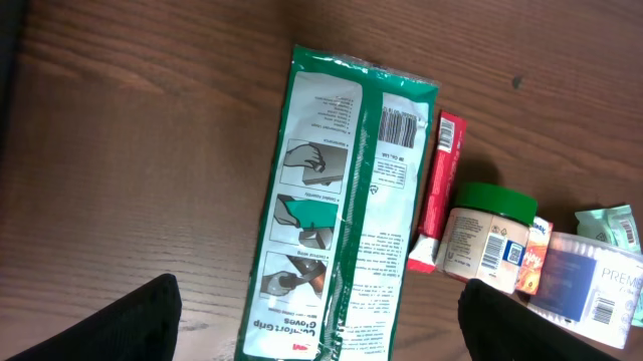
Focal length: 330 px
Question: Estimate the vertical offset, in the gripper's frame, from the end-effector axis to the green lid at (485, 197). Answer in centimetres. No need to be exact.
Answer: down 6 cm

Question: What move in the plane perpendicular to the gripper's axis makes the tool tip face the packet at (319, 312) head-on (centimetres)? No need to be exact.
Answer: left 0 cm, down 14 cm

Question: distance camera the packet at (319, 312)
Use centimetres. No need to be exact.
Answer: approximately 27 cm

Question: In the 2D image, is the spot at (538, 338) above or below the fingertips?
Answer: below

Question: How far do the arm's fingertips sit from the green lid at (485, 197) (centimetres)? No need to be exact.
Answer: approximately 23 cm

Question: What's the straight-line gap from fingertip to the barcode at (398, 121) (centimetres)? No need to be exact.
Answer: approximately 23 cm

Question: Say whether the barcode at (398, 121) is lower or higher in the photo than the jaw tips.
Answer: higher

